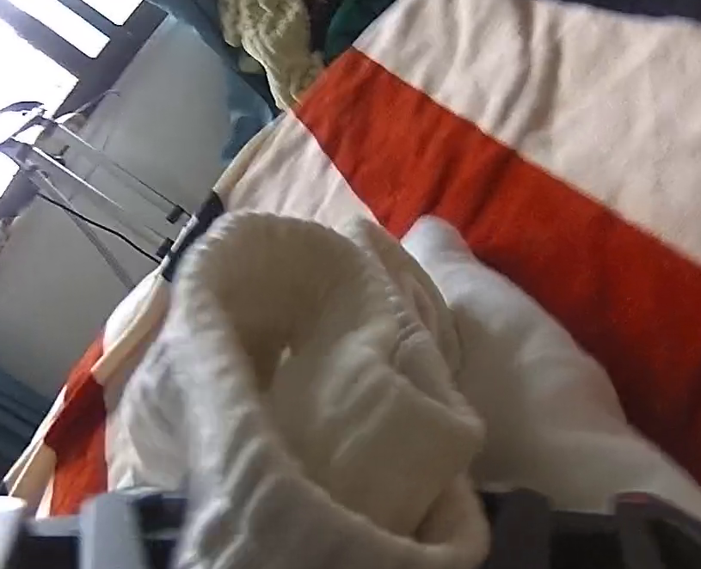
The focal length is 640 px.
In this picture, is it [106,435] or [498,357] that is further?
[106,435]

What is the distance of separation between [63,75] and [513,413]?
1.955m

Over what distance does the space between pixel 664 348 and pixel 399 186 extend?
0.262 meters

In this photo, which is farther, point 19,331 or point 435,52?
point 19,331

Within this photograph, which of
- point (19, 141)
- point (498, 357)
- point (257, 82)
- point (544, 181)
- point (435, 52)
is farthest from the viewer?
point (257, 82)

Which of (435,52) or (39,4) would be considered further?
(39,4)

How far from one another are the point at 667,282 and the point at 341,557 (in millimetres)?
173

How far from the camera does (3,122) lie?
1.467 metres

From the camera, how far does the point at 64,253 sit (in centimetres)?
178.0

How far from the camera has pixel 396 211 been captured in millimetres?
408

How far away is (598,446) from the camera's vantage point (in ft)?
0.441

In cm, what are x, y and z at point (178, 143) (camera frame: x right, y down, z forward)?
(-47.4, -39.8, 170.9)

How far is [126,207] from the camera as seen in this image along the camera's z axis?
1687mm

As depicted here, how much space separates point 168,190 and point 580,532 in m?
1.766

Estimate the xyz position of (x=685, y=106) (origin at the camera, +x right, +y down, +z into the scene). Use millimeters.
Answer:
(147, -79, 245)

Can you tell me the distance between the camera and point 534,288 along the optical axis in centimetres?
25.5

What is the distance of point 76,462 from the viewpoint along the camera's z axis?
580 mm

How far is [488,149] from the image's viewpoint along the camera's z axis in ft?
1.165

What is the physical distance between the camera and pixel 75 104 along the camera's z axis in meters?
1.758

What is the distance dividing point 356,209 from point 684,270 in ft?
0.947

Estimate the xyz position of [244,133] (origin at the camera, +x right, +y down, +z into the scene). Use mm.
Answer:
(-262, -381, 1563)

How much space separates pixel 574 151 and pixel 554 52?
11.3cm

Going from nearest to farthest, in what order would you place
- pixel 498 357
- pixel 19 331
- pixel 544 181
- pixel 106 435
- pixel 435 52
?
pixel 498 357 → pixel 544 181 → pixel 435 52 → pixel 106 435 → pixel 19 331
